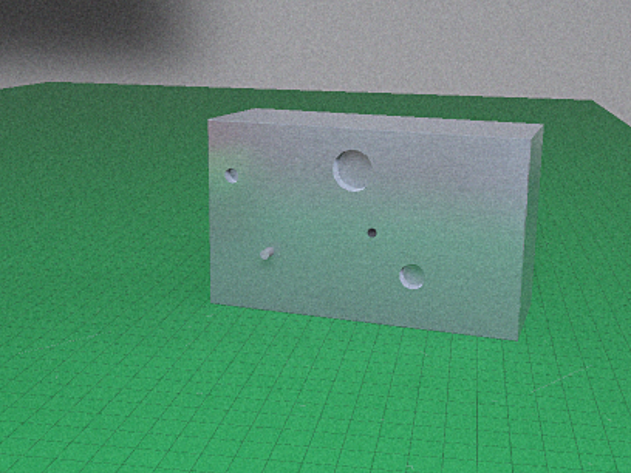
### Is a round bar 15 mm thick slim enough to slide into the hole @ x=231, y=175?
no

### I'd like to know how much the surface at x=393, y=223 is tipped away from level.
90°

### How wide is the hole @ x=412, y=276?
12 mm

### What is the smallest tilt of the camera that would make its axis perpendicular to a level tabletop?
76°

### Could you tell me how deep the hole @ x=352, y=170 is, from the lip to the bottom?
7 mm

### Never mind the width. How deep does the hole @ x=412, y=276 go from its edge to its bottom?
6 mm

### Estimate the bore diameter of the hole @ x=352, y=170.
20 mm

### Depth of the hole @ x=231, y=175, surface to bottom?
6 mm

